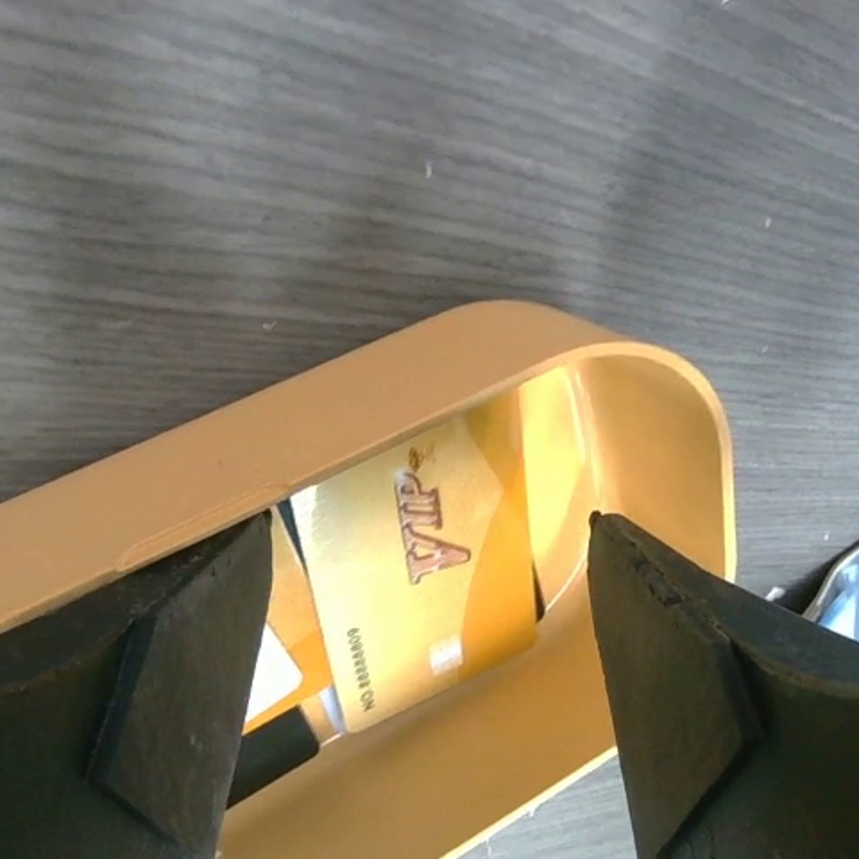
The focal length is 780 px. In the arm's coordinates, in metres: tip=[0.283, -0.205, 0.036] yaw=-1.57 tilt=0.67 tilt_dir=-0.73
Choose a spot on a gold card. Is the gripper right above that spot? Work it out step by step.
Gold card: pixel (414, 519)
Spot straight below the gripper: (396, 500)
Error right in the image ≈ 0.003 m
Error up in the image ≈ -0.006 m
Image right, in the arm's axes = (cos(yaw), sin(yaw)) = (cos(-1.57), sin(-1.57)) = (0.001, -1.000)
Image up, in the arm's axes = (-sin(yaw), cos(yaw)) = (1.000, 0.001)
Move = error right × image right + error up × image up = 0.003 × (0.001, -1.000) + (-0.006) × (1.000, 0.001) = (-0.006, -0.003) m
Target = tip + move = (0.283, -0.205) + (-0.006, -0.003) = (0.277, -0.208) m
Distance to move = √((-0.006)² + (-0.003)²) = 0.007 m
Lined up (within 0.02 m)? 0.007 < 0.02, so yes
